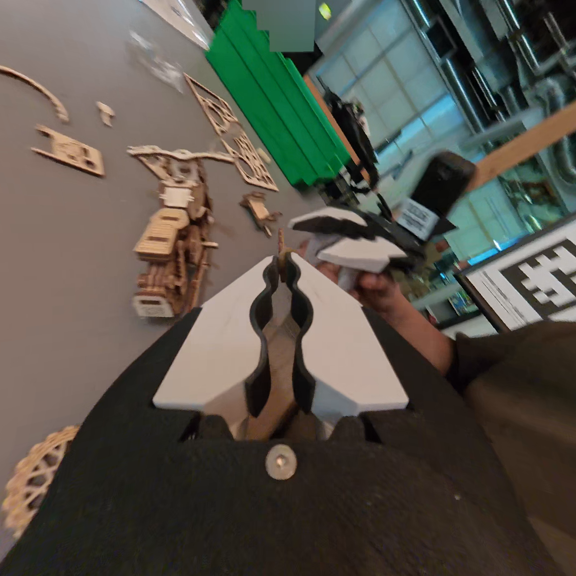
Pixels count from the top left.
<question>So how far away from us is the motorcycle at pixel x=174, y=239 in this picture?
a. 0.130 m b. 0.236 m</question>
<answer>a</answer>
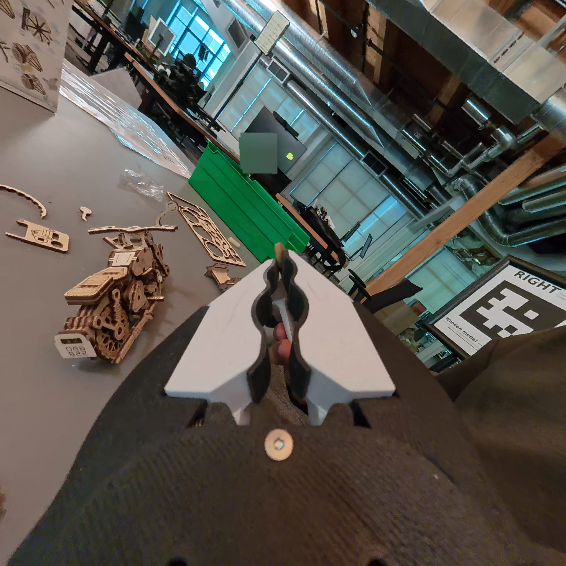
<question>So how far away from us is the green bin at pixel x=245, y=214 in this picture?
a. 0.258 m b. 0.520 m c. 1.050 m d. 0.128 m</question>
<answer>b</answer>
